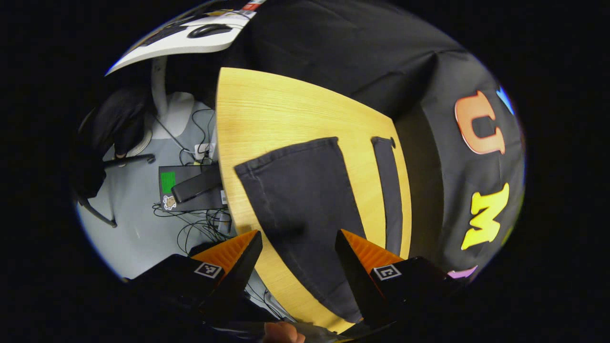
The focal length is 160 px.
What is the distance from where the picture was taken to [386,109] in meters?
0.629

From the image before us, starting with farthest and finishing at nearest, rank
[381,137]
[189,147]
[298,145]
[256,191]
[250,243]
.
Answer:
[189,147] → [381,137] → [298,145] → [256,191] → [250,243]

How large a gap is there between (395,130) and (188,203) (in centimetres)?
89.4

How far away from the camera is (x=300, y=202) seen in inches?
7.62

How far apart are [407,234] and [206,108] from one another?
1.259 metres

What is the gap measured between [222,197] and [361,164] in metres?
0.411

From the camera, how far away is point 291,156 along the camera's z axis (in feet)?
0.653

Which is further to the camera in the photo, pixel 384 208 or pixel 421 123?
pixel 421 123

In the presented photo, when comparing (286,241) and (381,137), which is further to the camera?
(381,137)

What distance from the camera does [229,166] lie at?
15.1 cm

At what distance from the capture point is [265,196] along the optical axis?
0.166m

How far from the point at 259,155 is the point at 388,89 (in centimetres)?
75.3

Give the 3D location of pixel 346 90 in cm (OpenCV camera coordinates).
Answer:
(21.8, -48.3, 64.4)

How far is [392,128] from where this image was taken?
590 mm

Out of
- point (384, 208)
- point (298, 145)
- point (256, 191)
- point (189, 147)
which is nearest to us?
point (256, 191)

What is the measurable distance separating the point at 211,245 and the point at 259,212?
73.3 centimetres

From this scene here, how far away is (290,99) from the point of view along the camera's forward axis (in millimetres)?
227

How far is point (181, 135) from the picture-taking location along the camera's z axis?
0.561 metres

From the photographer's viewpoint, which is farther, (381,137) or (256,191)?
(381,137)

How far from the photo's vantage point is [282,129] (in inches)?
8.07

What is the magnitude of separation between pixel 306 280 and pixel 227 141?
23.5cm

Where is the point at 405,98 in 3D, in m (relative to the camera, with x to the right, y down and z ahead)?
(0.477, -0.397, 0.508)

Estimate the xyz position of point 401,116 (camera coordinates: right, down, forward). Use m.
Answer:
(0.467, -0.313, 0.567)
